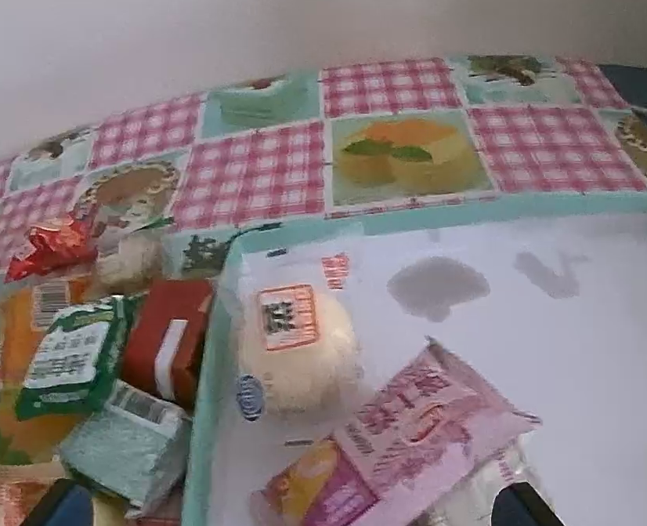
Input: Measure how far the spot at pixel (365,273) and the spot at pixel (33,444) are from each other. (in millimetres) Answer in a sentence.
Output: Going straight from the spot at pixel (365,273) to the spot at pixel (33,444) covers 221 mm.
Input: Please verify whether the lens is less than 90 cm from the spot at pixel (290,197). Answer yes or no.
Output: Yes.
